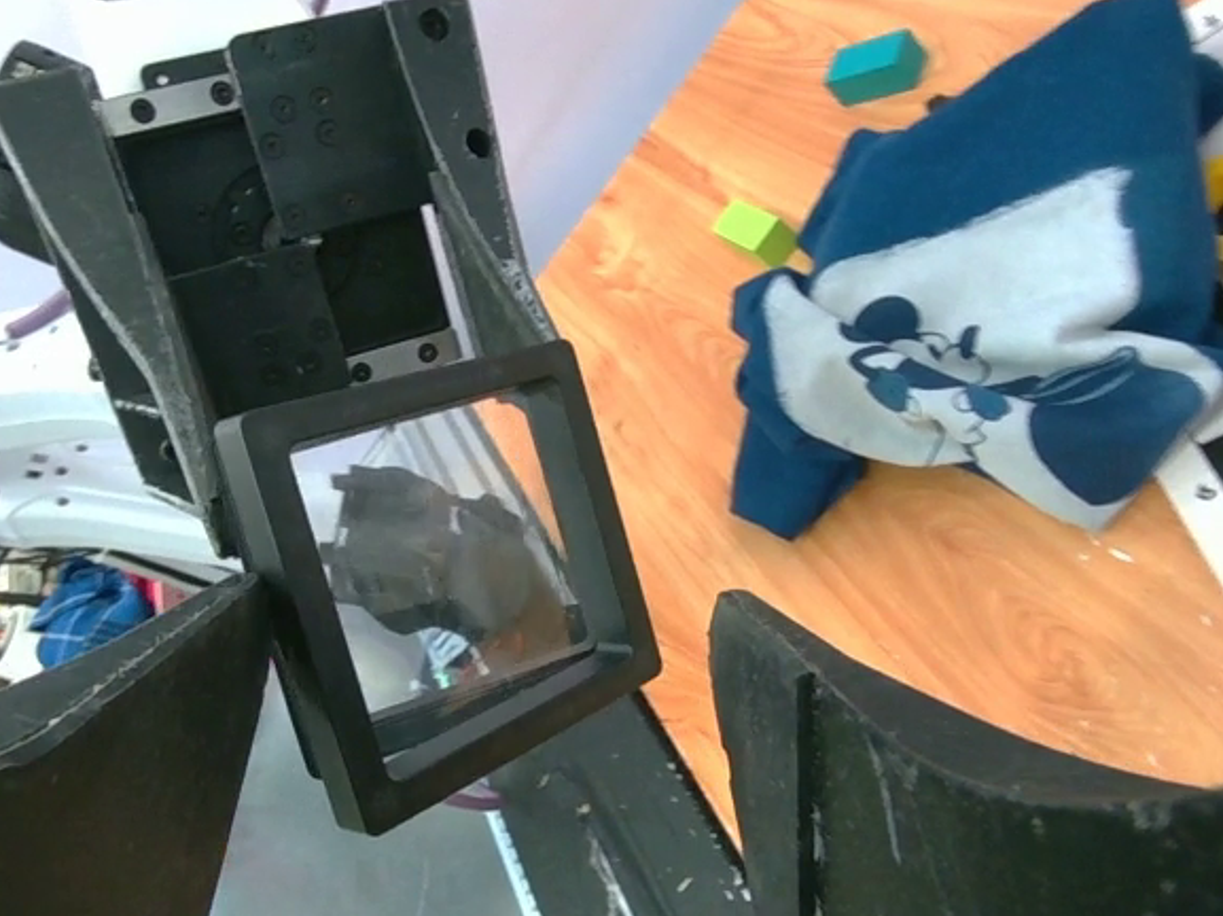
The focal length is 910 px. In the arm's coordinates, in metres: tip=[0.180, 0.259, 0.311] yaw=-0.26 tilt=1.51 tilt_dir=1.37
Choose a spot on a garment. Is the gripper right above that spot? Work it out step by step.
Garment: pixel (990, 340)
Where the gripper would land: (1114, 877)
Offset right in the image ≈ 0.039 m (measured parallel to the ground, though from here the point appears left of the landing spot)
Offset up in the image ≈ 0.192 m
Image right, in the arm's axes = (cos(yaw), sin(yaw)) = (cos(-0.26), sin(-0.26)) = (0.966, -0.257)
Image up, in the arm's axes = (-sin(yaw), cos(yaw)) = (0.257, 0.966)
Move = offset right * image right + offset up * image up = 0.039 * (0.966, -0.257) + 0.192 * (0.257, 0.966) = (0.087, 0.175) m
Goal = tip + move = (0.180, 0.259) + (0.087, 0.175) = (0.267, 0.434) m
Distance to move = sqrt(0.087^2 + 0.175^2) = 0.195 m
Lined up (within 0.02 m)? 0.195 >= 0.02, so no
